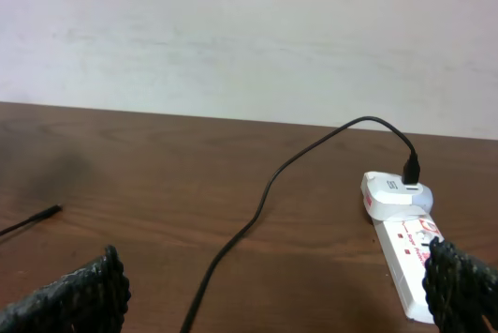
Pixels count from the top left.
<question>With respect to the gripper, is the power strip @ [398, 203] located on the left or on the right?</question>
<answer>Right, judging by the image.</answer>
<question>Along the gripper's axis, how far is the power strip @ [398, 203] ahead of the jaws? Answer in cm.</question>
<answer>Looks like 20.8 centimeters.</answer>
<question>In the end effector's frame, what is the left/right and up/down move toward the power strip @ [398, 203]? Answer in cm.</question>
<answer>Shift 13.6 centimeters right and 9.8 centimeters down.</answer>
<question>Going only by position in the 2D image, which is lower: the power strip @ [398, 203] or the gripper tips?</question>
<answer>The gripper tips are lower in the 2D image.</answer>
